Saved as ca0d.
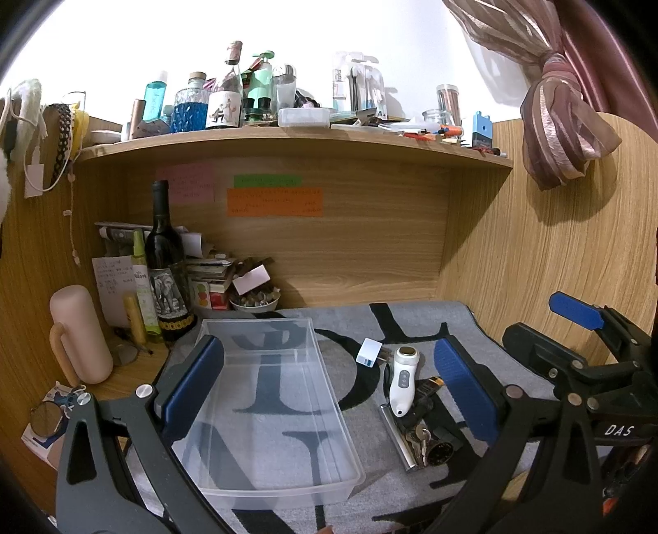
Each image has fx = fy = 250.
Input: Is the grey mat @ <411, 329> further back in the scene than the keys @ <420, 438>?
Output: yes
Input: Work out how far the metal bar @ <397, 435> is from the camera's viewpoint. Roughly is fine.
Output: approx. 0.24 m
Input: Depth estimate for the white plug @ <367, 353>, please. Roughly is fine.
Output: approx. 0.37 m
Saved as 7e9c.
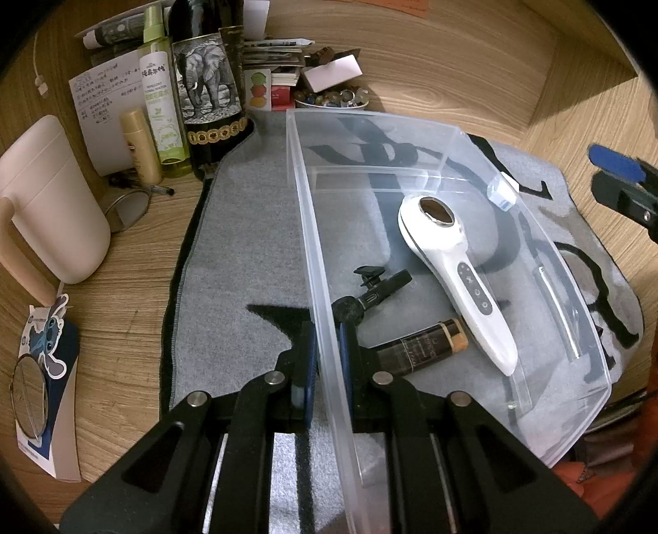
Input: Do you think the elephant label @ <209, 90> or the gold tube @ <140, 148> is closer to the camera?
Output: the elephant label
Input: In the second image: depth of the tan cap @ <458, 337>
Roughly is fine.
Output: approx. 0.14 m
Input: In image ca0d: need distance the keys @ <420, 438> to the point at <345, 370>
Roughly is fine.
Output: approx. 0.16 m
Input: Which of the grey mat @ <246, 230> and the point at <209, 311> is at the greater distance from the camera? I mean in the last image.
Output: the grey mat @ <246, 230>
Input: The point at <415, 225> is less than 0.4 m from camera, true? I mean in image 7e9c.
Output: yes
